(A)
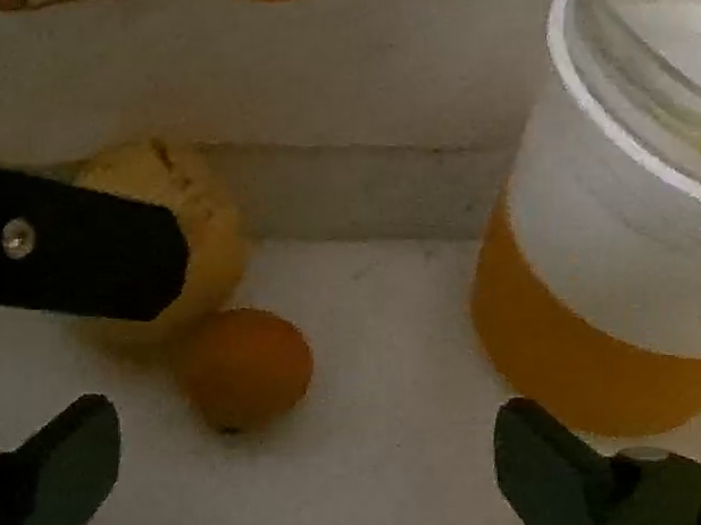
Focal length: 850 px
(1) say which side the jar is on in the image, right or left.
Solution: right
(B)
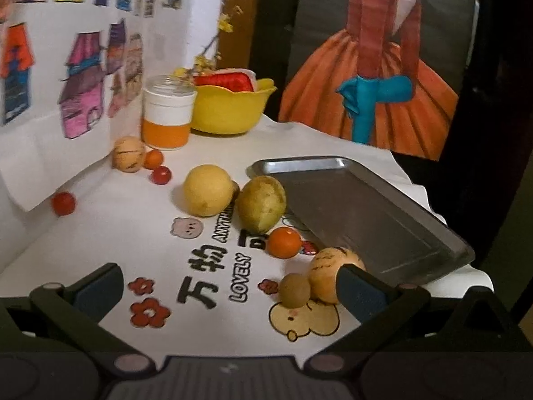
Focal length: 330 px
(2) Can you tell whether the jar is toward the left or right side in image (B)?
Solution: left
